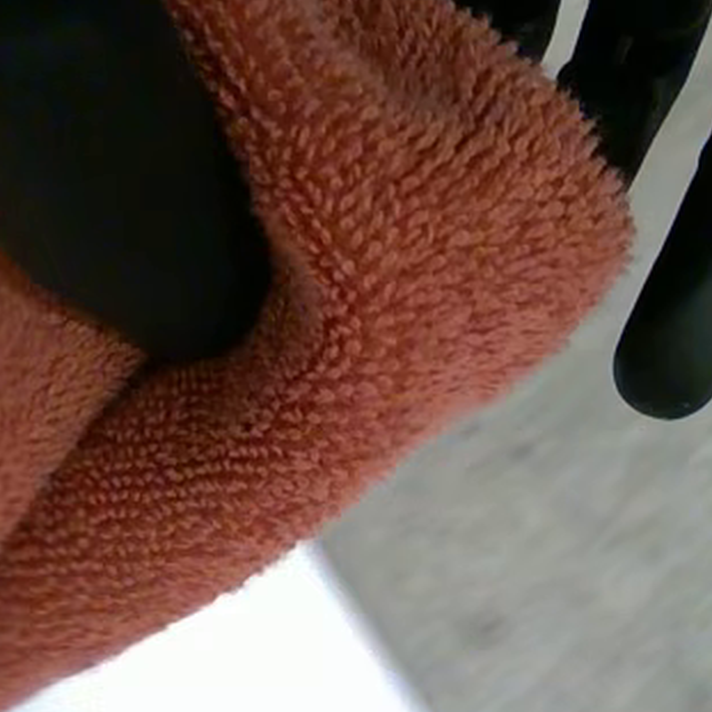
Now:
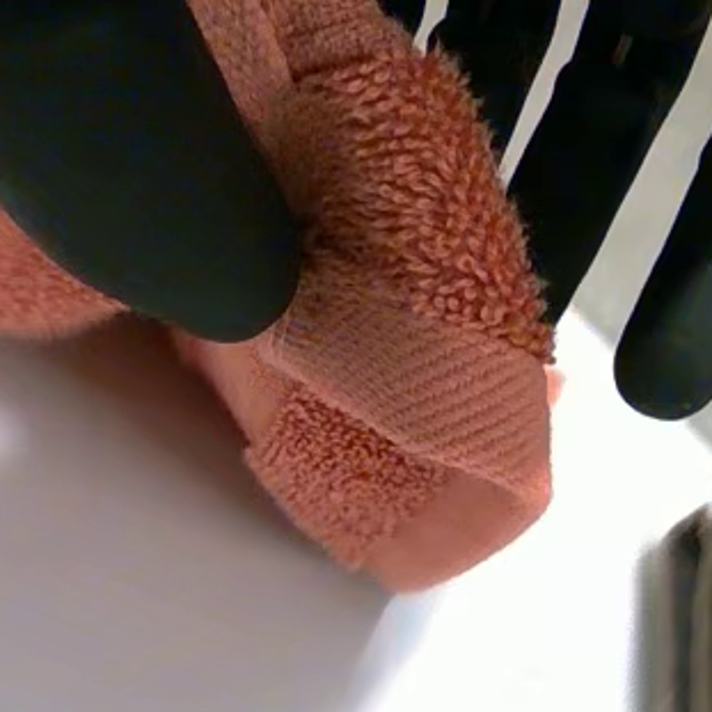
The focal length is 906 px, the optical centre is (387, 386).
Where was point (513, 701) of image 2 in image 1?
out of view
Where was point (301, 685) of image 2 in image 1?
out of view
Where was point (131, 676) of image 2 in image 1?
out of view
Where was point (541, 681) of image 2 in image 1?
out of view
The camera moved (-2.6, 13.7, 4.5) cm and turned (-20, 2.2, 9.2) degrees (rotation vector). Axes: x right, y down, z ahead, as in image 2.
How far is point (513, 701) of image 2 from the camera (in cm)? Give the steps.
Same point in image 1: out of view, so can't triangulate
Estimated depth ≈ 25.3 cm
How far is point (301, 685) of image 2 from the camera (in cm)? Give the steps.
Same point in image 1: out of view, so can't triangulate
Estimated depth ≈ 20.6 cm
